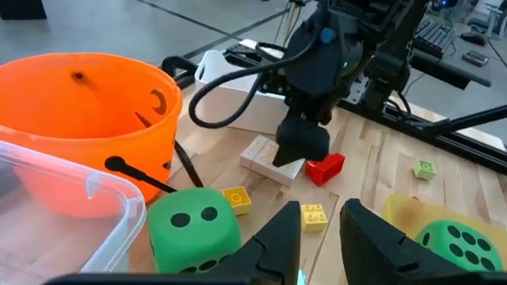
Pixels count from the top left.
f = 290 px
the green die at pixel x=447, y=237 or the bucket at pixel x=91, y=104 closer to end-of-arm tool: The green die.
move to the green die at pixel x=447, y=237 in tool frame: Right: 0.172 m / down: 0.147 m / forward: 0.196 m.
